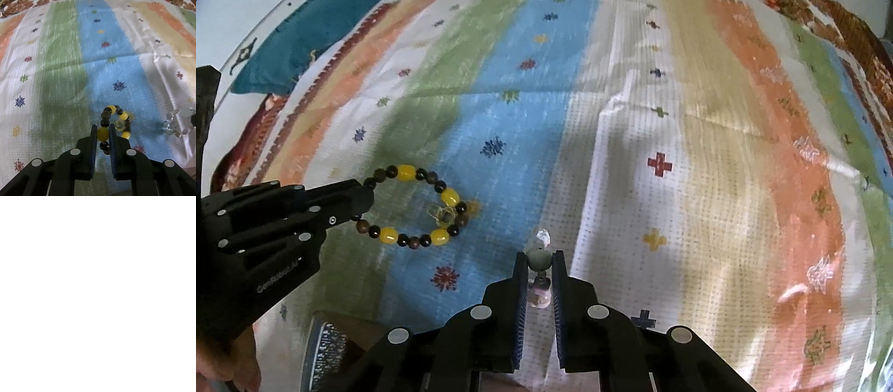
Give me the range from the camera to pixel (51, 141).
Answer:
~6.8 inches.
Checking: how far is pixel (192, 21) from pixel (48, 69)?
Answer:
~26.8 inches.
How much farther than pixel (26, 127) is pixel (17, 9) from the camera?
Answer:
~9.1 inches.
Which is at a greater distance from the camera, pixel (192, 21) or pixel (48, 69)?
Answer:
Pixel (192, 21).
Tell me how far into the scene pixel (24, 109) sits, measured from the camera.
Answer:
~7.8 inches.
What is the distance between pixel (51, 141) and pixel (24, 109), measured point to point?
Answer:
~3.2 inches.
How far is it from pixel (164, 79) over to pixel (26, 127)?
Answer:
~10.7 inches.
